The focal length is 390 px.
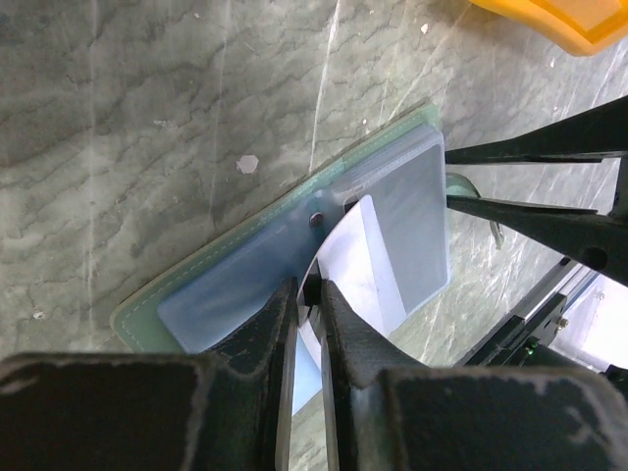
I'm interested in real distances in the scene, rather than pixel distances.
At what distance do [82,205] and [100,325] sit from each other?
0.04m

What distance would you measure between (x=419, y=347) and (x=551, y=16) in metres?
0.20

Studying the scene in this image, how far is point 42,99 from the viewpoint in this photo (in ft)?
0.30

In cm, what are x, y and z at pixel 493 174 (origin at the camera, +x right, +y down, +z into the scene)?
(11.4, -4.0, 24.1)

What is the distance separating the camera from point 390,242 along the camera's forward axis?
17.4cm

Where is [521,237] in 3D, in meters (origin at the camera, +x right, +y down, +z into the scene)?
(0.168, 0.000, 0.308)

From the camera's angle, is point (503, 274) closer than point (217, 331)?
No

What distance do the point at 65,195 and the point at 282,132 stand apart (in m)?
0.07

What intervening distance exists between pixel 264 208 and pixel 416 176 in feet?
0.23

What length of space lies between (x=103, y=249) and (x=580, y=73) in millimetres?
322

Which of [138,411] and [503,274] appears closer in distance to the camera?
[138,411]

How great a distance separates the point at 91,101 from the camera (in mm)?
96

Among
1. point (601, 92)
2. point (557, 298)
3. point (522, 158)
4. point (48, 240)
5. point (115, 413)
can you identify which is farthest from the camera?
point (557, 298)

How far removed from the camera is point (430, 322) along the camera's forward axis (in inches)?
10.13

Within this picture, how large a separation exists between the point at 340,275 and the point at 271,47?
0.09 m

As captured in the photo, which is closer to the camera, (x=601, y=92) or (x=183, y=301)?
(x=183, y=301)

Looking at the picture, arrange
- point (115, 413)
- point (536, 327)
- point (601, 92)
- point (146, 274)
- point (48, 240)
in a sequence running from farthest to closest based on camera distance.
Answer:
point (536, 327) → point (601, 92) → point (146, 274) → point (48, 240) → point (115, 413)

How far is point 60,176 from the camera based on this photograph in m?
0.10

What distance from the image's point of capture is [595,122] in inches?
5.27

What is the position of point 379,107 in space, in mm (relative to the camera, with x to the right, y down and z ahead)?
(28, -54, 160)

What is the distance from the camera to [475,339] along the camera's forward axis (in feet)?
1.06

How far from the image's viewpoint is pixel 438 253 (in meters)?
0.20

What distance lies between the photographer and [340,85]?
0.469ft
